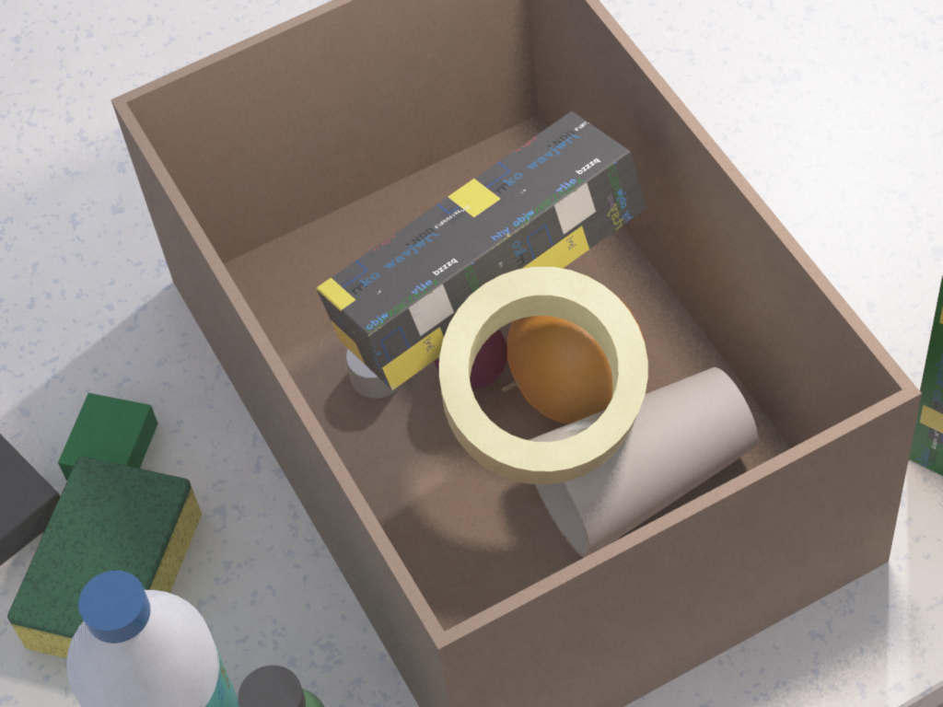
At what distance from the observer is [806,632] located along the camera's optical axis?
3.571 feet

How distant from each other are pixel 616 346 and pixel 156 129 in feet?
0.966

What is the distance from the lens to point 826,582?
1.085m

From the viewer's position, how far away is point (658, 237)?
1.192 m

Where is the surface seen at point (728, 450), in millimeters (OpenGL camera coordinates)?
(139, -52, -1101)

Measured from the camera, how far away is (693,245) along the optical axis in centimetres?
114.3

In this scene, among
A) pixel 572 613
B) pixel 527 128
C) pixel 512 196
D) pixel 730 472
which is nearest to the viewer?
pixel 572 613

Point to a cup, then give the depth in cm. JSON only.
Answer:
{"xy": [652, 459], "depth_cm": 108.1}

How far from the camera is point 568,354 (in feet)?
3.631

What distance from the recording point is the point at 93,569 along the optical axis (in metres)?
1.100

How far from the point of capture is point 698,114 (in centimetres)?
129.1

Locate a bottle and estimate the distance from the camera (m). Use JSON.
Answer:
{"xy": [144, 650], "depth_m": 0.930}

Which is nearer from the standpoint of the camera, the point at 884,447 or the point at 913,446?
the point at 884,447

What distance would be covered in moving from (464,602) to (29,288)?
1.154 ft

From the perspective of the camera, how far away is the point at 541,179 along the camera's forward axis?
1077 millimetres

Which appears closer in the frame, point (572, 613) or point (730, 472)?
point (572, 613)

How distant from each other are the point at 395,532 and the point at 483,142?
28.2 centimetres

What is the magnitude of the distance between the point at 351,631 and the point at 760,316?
0.915 ft

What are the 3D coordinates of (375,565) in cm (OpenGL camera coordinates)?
(-4.6, -10.2, -98.2)
